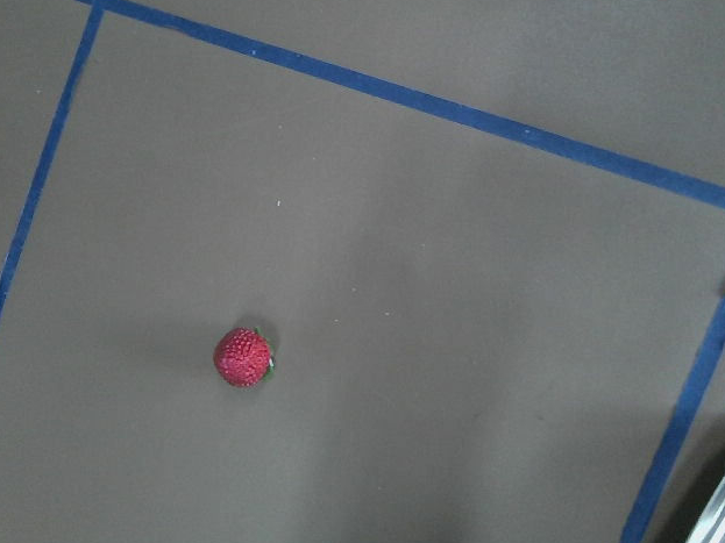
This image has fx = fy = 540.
Tell me how far into the scene the surface at (307, 215) sits, measured from the camera. (in millimetres) Answer in a sentence. -> The camera sees the surface at (307, 215) at a depth of 309 millimetres.
In this picture, how far from the camera is the surface at (89, 450)? (in millimetres) Answer in a sentence. -> The scene depth at the surface at (89, 450) is 338 millimetres.
Taking the surface at (668, 106) as the closer one, how much farther is the surface at (226, 198)? (in millimetres) Answer in a sentence. -> Subtracting the depth of the surface at (668, 106) from that of the surface at (226, 198) gives 50 millimetres.
Would you say the surface at (630, 88) is behind the surface at (182, 288), depth-wise, from the camera's view? -> no
Given 270 millimetres, is the surface at (30, 336) nearer the camera than that? -> no
